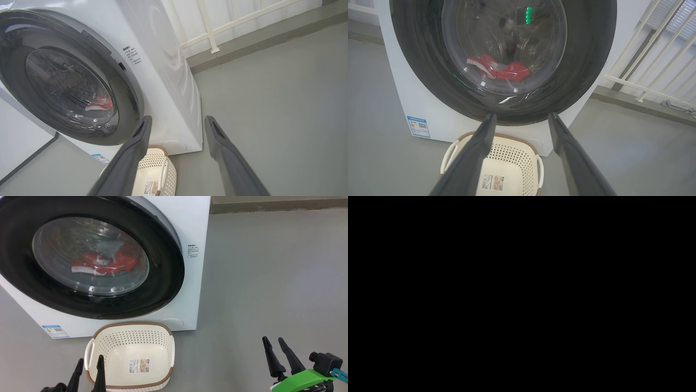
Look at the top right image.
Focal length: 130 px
Going by depth from the camera, is point (410, 124) the nearer one relative to point (652, 166)?
A) Yes B) No
Answer: A
Check which of point (379, 105) and the washing machine at pixel (426, 103) is farther from the camera.
A) the washing machine at pixel (426, 103) B) point (379, 105)
Answer: B
How far off is point (558, 42) from whoever took this picture?
A) 13.4 inches B) 7.6 inches C) 4.3 inches D) 2.4 inches
Answer: A
What's the distance from my viewpoint to point (423, 159)?
A) 11.2 inches B) 19.3 inches
Answer: B
How do point (461, 102) and point (553, 161) compare, which is closer to the camera?
A) point (461, 102) B) point (553, 161)
Answer: A
How far from the washing machine at pixel (426, 103) is point (558, 42)?
A) 17.7 inches B) 11.1 inches C) 7.0 inches D) 4.4 inches
Answer: A
How far is point (410, 124) from point (553, 161)?
A) 49.6 inches B) 100.5 inches C) 24.5 inches
Answer: C
